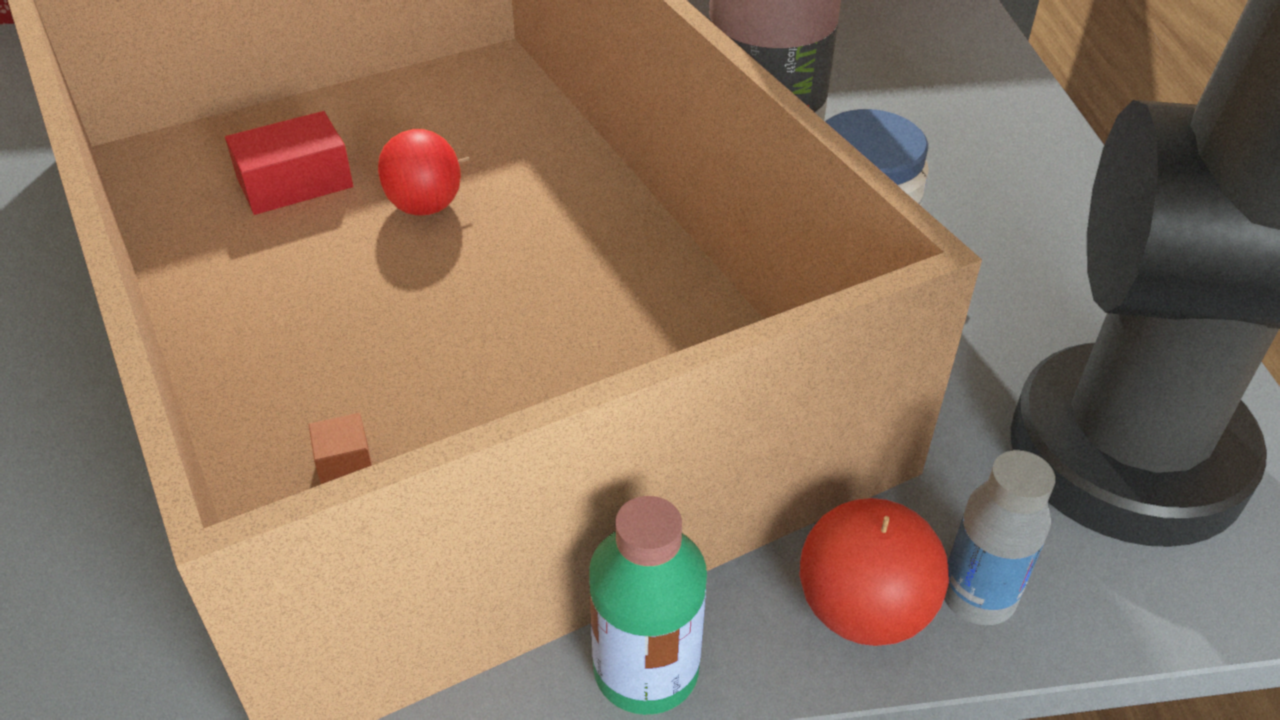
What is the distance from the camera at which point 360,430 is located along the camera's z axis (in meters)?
0.682

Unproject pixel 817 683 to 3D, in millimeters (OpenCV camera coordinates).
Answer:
(93, 169, 604)

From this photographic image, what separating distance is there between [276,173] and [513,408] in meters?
0.283

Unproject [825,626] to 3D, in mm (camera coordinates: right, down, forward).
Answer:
(101, 145, 628)

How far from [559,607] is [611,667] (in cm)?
4.9

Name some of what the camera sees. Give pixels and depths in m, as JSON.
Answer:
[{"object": "box", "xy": [289, 162], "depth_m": 0.860}, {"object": "bottle", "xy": [1000, 539], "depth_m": 0.579}]

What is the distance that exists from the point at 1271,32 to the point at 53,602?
661 mm

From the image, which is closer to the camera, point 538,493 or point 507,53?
point 538,493

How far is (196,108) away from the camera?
3.149 feet

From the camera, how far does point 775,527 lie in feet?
2.163

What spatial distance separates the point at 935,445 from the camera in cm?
72.1

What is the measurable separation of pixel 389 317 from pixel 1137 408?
0.477 m

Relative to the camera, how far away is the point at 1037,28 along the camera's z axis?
1246 millimetres

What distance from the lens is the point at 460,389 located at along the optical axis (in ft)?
2.454

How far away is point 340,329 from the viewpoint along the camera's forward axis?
2.583ft

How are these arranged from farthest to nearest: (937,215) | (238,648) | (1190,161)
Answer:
(937,215)
(1190,161)
(238,648)

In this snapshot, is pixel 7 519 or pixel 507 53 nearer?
pixel 7 519

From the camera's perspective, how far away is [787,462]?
62.0 centimetres
